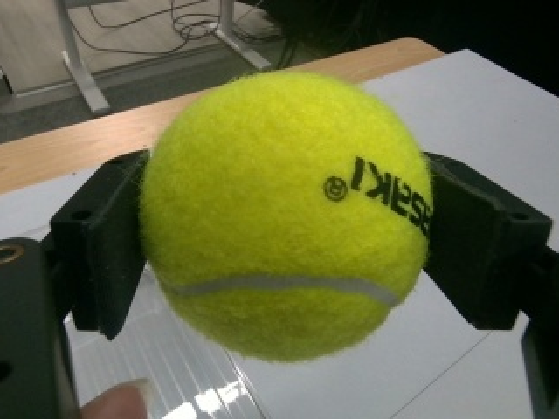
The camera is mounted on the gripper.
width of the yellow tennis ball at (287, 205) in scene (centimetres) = 6.9
